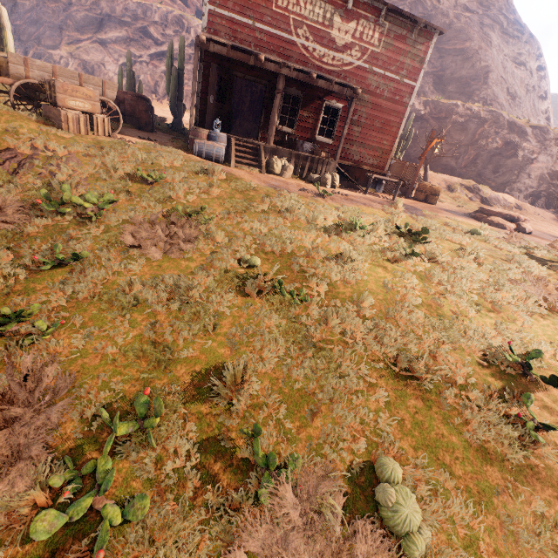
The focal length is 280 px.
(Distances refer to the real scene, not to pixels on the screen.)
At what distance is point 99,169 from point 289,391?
270 inches

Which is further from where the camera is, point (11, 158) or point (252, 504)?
point (11, 158)

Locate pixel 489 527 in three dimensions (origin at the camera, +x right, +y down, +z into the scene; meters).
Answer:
(2.11, 2.48, 2.79)

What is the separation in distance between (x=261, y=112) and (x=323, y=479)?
13653 millimetres

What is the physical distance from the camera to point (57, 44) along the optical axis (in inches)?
1308

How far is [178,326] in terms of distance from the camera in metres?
3.94

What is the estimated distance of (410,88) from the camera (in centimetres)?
1349

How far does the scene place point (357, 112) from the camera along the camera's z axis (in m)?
13.4

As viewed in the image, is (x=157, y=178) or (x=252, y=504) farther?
(x=157, y=178)

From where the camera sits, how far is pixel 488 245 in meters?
8.77

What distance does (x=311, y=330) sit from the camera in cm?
430

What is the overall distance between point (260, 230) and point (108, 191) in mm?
3476

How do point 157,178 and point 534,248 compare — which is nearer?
point 157,178

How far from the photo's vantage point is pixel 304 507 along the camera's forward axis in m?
2.39

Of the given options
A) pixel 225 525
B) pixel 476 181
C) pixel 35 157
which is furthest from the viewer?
pixel 476 181

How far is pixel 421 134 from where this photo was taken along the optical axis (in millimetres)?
27344

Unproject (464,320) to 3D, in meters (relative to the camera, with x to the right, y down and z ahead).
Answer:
(3.49, 0.78, 5.25)

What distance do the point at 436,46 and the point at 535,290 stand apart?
148 ft

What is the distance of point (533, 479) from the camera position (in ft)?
10.7

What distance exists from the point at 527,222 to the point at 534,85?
42.6m

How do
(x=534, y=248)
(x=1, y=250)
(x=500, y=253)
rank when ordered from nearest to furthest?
(x=1, y=250), (x=500, y=253), (x=534, y=248)

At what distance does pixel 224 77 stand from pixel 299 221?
8.15m

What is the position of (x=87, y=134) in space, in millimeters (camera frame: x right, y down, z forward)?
(-5402, -4073, 7875)
